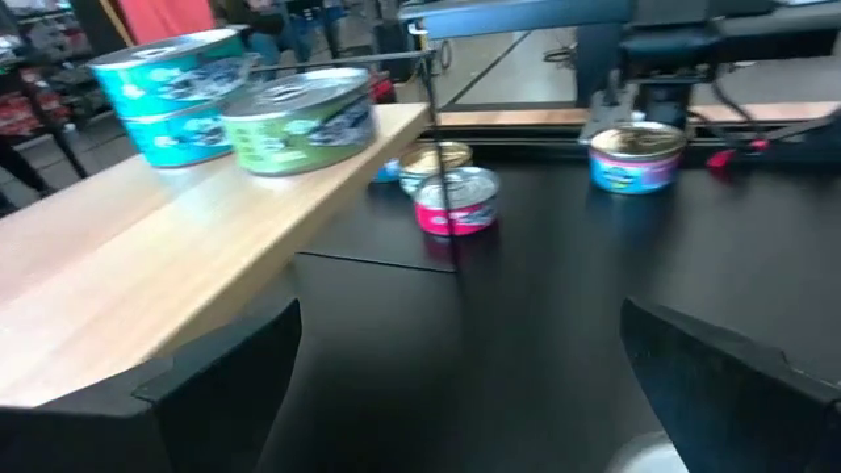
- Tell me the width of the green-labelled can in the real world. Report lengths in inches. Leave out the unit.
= 3.1
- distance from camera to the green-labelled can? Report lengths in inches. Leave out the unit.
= 8.4
